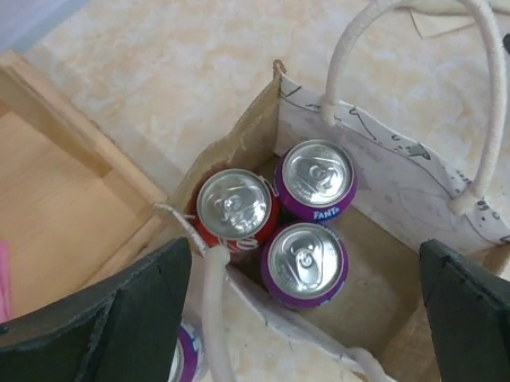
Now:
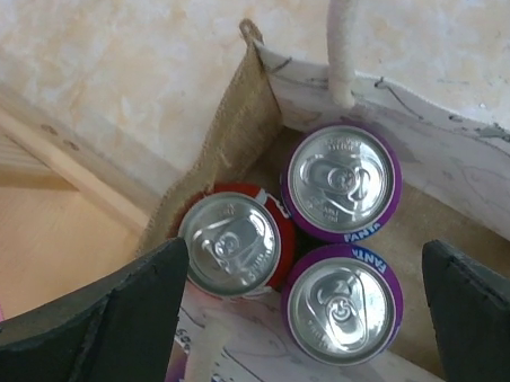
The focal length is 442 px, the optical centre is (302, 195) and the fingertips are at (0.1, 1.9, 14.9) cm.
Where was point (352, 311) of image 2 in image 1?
[313, 261]
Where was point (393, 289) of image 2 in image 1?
[343, 252]
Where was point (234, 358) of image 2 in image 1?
[227, 277]
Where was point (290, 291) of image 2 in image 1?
[271, 244]
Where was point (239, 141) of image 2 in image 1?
[251, 141]
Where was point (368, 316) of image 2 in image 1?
[324, 266]
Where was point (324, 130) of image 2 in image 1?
[311, 140]
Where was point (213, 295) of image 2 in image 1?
[217, 237]
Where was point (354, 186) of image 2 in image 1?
[326, 179]
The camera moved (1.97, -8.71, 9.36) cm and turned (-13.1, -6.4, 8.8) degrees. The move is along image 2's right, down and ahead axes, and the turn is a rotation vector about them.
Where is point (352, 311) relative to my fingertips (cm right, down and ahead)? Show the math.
Match in image 1: (313, 261)
Lens distortion: small
Corrected for the turn = (313, 261) rotated by (13.1, 6.4, -8.8) degrees = (365, 154)
Parallax in y = 154 - 311 = -157 px
Pixels from centre = 154 - 195 = -41 px
Depth = (focal length * move down - pixels from centre * move ahead) / parallax = (442 * (-8.71) - (-41) * 9.36) / (-157) = (-3849.82 - (-383.76)) / (-157) = -3466.06 / (-157) = 22.1 cm
Right of the camera = (x - centre x) * depth / focal length = (352 - 302) * 22.1 / 442 = 2.5 cm
Down from the camera = (y - centre y) * depth / focal length = (311 - 195) * 22.1 / 442 = 5.8 cm
From the fingertips = (right, down, depth) - fingertips = (2.5, 5.8, 22.1) - (0.1, 1.9, 14.9) = (2.4, 3.9, 7.2) cm
Between the fingers? no
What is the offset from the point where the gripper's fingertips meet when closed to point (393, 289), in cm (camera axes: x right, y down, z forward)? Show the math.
Match in image 1: (343, 252)
Lens distortion: small
Corrected for the turn = (343, 252) rotated by (13.1, 6.4, -8.8) degrees = (394, 140)
Parallax in y = 140 - 289 = -149 px
Pixels from centre = 140 - 195 = -55 px
Depth = (focal length * move down - pixels from centre * move ahead) / parallax = (442 * (-8.71) - (-55) * 9.36) / (-149) = (-3849.82 - (-514.8)) / (-149) = -3335.02 / (-149) = 22.4 cm
Right of the camera = (x - centre x) * depth / focal length = (393 - 302) * 22.4 / 442 = 4.6 cm
Down from the camera = (y - centre y) * depth / focal length = (289 - 195) * 22.4 / 442 = 4.8 cm
From the fingertips = (right, down, depth) - fingertips = (4.6, 4.8, 22.4) - (0.1, 1.9, 14.9) = (4.5, 2.9, 7.5) cm
Between the fingers? no
